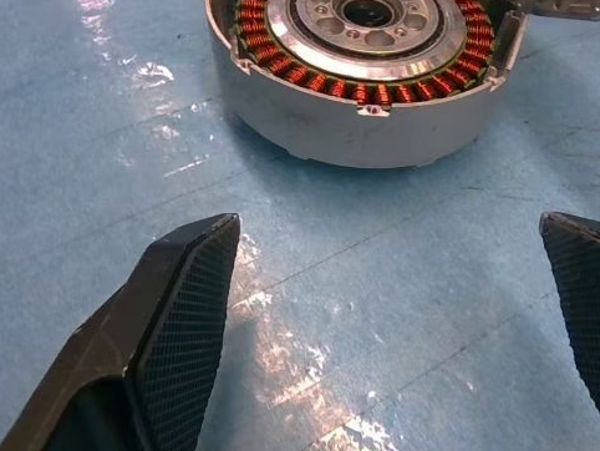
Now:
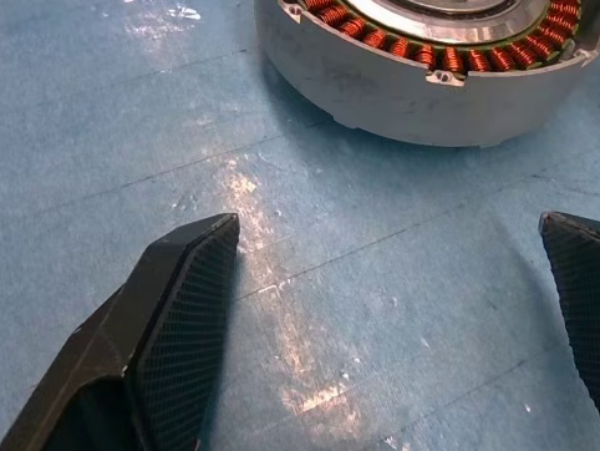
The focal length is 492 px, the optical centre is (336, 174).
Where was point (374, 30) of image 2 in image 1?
[315, 75]
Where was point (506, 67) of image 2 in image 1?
[428, 97]
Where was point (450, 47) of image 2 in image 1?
[381, 84]
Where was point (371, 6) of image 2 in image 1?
[312, 55]
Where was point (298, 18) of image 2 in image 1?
[248, 71]
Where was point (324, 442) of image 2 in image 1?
[294, 430]
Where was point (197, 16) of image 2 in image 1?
[166, 73]
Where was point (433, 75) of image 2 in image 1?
[364, 109]
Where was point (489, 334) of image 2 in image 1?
[435, 326]
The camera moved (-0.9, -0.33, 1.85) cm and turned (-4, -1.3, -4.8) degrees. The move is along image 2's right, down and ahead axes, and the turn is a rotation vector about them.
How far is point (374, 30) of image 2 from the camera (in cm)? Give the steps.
Match in image 1: (315, 75)
Lens distortion: small
Without the rotation = (315, 75) rotated by (4, 1.3, 4.8) degrees = (336, 38)
Shift in x = 336 - 374 = -38 px
Pixels from centre = 336 - 336 = 0 px
Depth = (focal length * move right - pixels from centre * move ahead) / shift = (492 * (-0.9) - 0 * 1.85) / (-38) = (-442.8 - 0) / (-38) = -442.8 / (-38) = 11.7 cm
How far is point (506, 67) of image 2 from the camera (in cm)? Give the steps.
Match in image 1: (428, 97)
Lens distortion: small
Without the rotation = (428, 97) rotated by (4, 1.3, 4.8) degrees = (449, 70)
Shift in x = 449 - 506 = -57 px
Pixels from centre = 449 - 336 = 113 px
Depth = (focal length * move right - pixels from centre * move ahead) / shift = (492 * (-0.9) - 113 * 1.85) / (-57) = (-442.8 - 209.05) / (-57) = -651.85 / (-57) = 11.4 cm
